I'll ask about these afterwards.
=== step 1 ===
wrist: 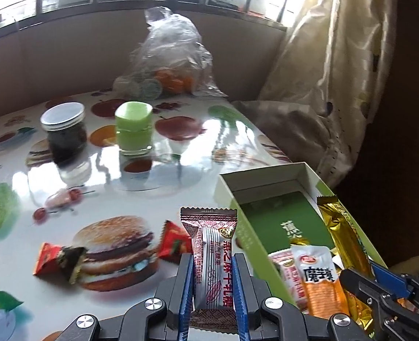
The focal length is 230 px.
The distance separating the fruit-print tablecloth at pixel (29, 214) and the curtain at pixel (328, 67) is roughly 710 millimetres.
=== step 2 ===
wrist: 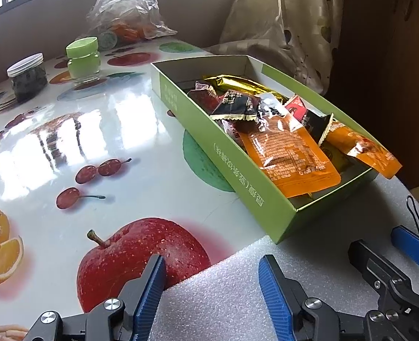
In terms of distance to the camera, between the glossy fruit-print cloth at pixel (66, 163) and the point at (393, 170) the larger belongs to the glossy fruit-print cloth at pixel (66, 163).
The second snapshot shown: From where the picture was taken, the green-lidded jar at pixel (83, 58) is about 271 millimetres away.
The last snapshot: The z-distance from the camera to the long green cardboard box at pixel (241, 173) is 142 millimetres.
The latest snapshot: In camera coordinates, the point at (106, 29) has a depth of 403 millimetres.
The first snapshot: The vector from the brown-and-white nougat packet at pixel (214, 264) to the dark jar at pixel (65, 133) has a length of 287 millimetres.
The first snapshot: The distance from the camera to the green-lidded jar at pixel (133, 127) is 283 millimetres.
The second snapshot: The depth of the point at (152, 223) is 138 millimetres.
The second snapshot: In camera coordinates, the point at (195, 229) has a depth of 138 millimetres.
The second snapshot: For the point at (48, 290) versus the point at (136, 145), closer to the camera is the point at (48, 290).
